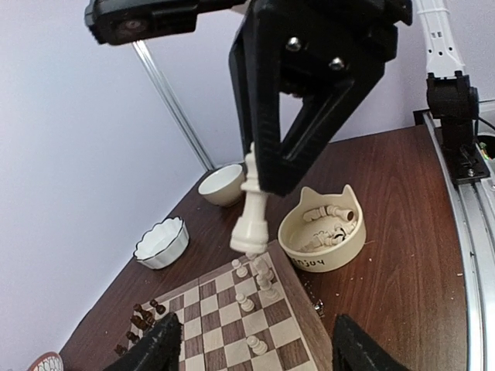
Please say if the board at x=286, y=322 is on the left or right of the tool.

Right.

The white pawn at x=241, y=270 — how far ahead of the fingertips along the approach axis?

222 millimetres.

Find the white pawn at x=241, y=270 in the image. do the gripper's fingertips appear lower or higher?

Lower.

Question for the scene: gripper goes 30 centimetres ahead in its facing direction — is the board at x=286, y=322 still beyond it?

No.

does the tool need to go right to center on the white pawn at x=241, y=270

No.

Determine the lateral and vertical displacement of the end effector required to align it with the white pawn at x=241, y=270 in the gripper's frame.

Left 23 millimetres / down 164 millimetres.

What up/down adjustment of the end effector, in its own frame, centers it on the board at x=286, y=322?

Down 156 millimetres.

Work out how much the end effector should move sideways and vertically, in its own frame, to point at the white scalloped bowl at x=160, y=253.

Left 193 millimetres / down 223 millimetres.

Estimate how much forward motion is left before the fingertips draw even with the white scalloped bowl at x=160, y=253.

331 millimetres.

